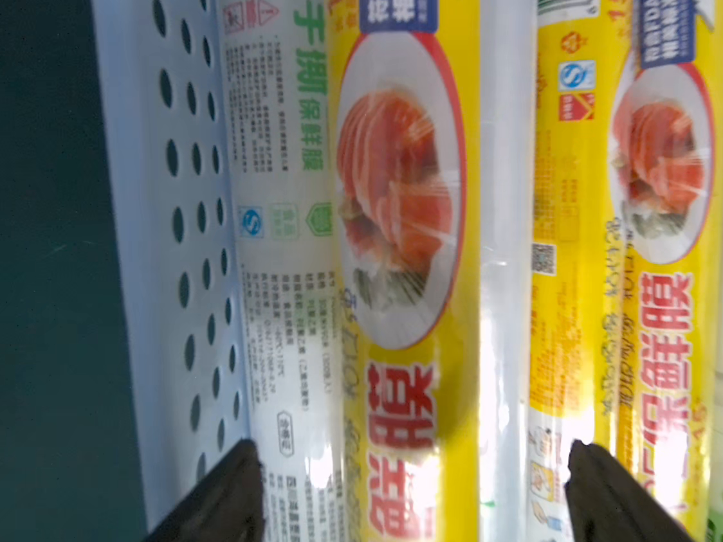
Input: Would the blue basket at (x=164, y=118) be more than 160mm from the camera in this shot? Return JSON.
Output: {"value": false}
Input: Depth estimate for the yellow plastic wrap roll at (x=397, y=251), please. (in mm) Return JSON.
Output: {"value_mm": 102}
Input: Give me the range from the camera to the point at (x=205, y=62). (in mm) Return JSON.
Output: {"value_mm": 125}
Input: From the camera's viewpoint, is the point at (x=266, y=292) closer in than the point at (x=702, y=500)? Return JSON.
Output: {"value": true}
